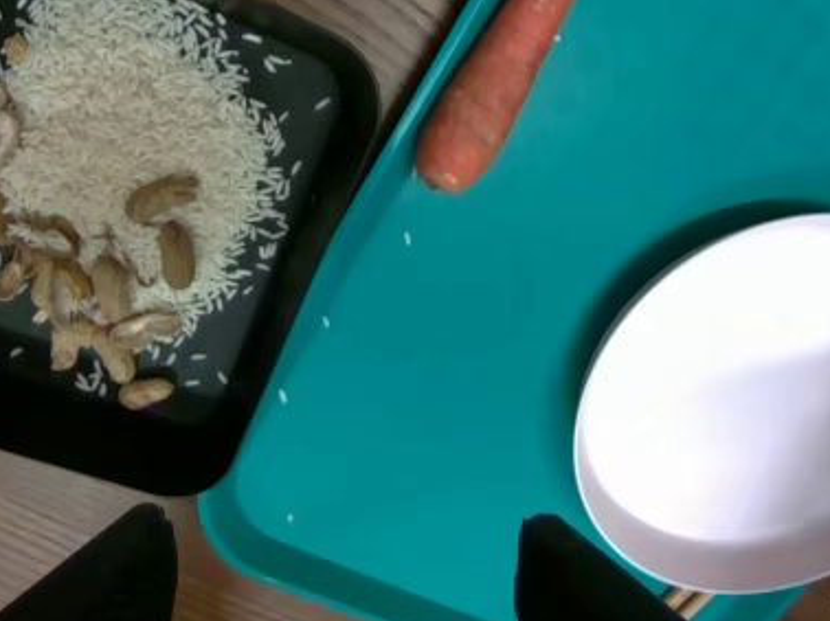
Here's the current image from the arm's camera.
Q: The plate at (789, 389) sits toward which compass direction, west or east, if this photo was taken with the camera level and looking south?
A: west
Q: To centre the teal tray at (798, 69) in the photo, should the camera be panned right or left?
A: right
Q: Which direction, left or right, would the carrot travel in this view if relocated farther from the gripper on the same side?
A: right
